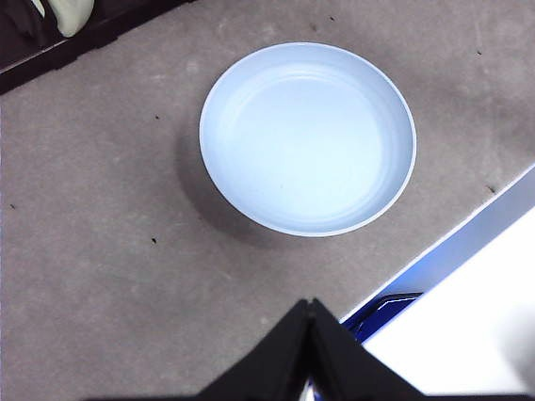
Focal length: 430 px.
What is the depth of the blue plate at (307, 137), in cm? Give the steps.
Physical size ≈ 20.0 cm
Edge pixels: (199, 140), (416, 140)
Size in pixels = 416 - 199 = 217 px
Distance = focal length × physical size / size in pixels = 430 × 20.0 / 217 = 39.6 cm
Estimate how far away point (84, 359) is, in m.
0.339
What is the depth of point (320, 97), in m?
0.431
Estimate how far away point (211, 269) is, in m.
0.370
